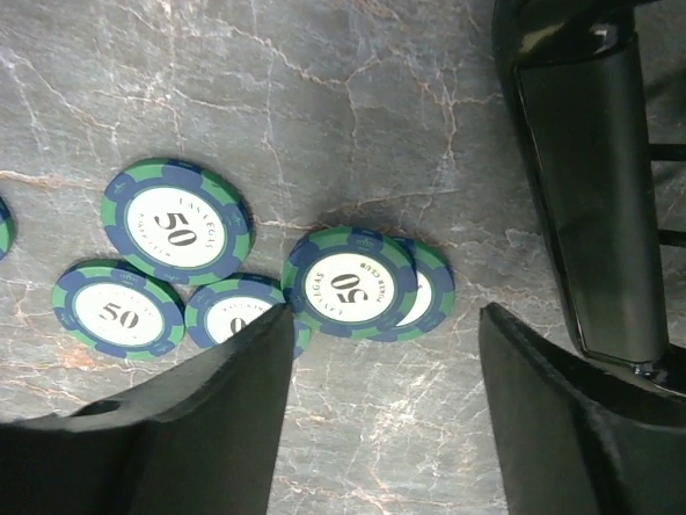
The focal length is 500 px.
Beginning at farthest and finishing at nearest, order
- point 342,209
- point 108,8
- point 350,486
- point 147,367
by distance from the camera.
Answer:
point 350,486 → point 147,367 → point 342,209 → point 108,8

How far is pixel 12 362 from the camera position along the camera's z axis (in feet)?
0.610

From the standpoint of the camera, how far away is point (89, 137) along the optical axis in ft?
0.432

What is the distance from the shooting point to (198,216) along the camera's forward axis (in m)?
0.140

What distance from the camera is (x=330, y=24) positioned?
0.111 m

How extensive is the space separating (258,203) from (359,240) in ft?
0.097

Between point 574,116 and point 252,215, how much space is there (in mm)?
87

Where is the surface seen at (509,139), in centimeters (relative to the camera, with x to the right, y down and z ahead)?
(4.2, -3.0, 12.3)

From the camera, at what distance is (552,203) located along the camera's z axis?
0.113 m

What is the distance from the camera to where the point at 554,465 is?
8.4 cm

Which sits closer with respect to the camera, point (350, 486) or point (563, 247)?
point (563, 247)

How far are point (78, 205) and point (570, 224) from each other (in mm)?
130

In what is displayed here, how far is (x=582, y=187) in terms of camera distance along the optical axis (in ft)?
0.346

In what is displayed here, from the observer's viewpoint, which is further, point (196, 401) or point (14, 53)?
point (14, 53)

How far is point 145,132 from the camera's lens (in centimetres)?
13.0

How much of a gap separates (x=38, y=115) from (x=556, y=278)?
13.9 centimetres

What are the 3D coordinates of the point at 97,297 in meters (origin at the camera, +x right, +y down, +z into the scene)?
(-0.074, 0.012, 0.160)

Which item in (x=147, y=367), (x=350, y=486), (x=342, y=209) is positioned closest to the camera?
(x=342, y=209)

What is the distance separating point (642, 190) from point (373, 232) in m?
0.069

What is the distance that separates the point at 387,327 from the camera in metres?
0.158

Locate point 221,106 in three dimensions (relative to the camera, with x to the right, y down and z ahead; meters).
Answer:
(-0.029, -0.037, 0.124)

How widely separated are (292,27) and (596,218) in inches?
3.17

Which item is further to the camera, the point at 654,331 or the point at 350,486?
the point at 350,486
